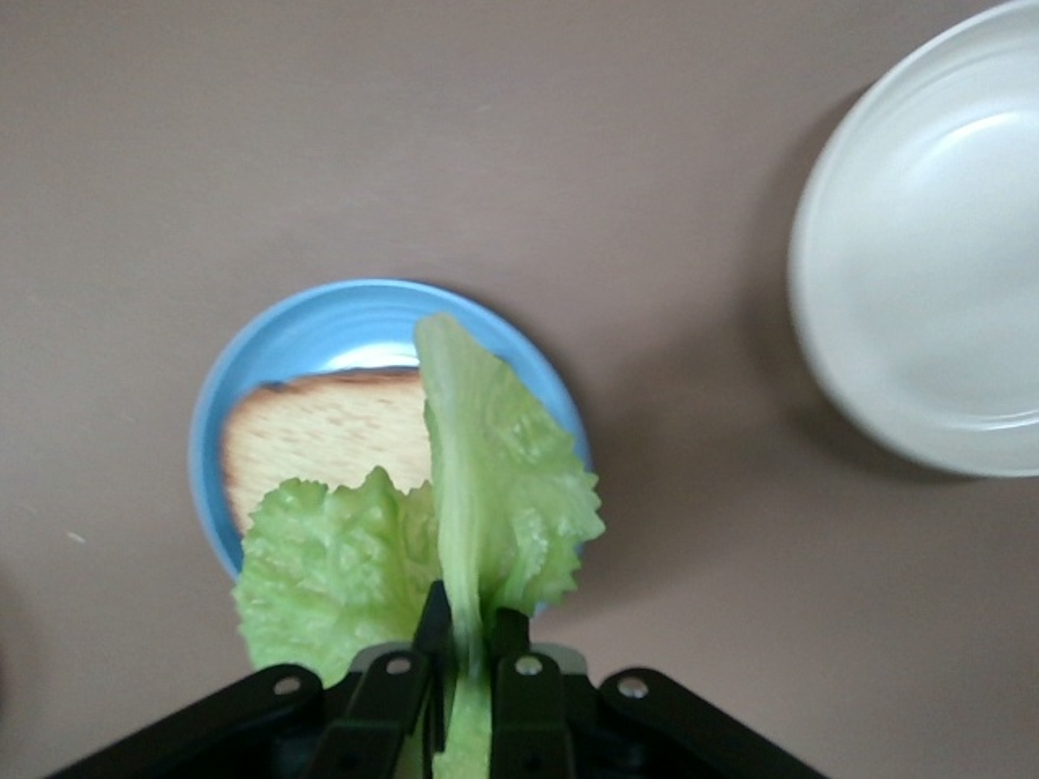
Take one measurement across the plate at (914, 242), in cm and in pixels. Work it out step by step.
Actual size ≈ 17.8 cm
Opposite edges: (913, 54), (913, 458)
Apparent size = 458 - 54 = 404 px
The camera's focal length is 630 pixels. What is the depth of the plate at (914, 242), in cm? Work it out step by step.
Depth = focal length · actual size / apparent size = 630 · 17.8 / 404 = 27.8 cm
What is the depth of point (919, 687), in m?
0.336
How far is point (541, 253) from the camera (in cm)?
31.0
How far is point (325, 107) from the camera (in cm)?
30.7
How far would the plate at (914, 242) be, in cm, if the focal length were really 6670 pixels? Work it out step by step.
Depth = focal length · actual size / apparent size = 6670 · 17.8 / 404 = 293.9 cm
